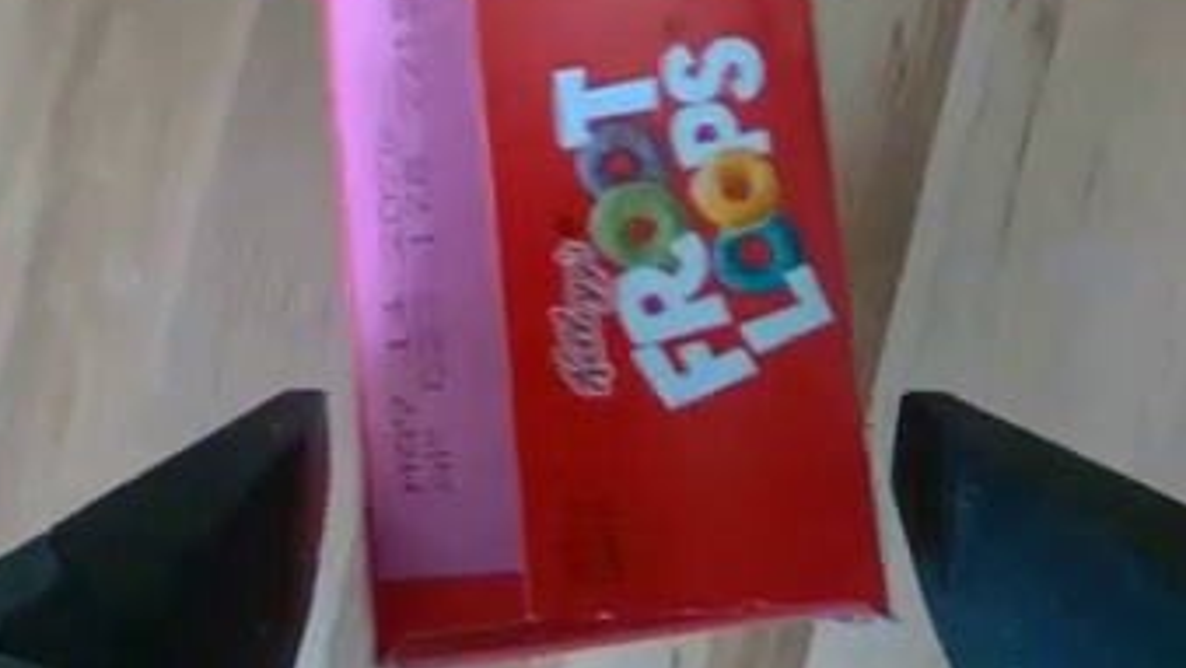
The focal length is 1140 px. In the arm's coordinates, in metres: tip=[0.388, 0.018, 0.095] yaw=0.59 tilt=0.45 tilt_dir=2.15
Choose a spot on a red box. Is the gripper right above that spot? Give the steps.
Red box: at (599, 299)
Where the gripper would land: (631, 448)
Gap right in the picture: about -0.004 m
Gap up in the picture: about 0.014 m
Picture right, in the arm's axes = (cos(yaw), sin(yaw)) = (cos(0.59), sin(0.59)) = (0.831, 0.556)
Picture up, in the arm's axes = (-sin(yaw), cos(yaw)) = (-0.556, 0.831)
Move = gap right * picture right + gap up * picture up = -0.004 * (0.831, 0.556) + 0.014 * (-0.556, 0.831) = (-0.011, 0.009) m
New position = tip + move = (0.388, 0.018) + (-0.011, 0.009) = (0.377, 0.027) m
Distance to move = sqrt((-0.011)^2 + 0.009^2) = 0.014 m
Lined up (within 0.02 m)? 0.014 < 0.02, so yes
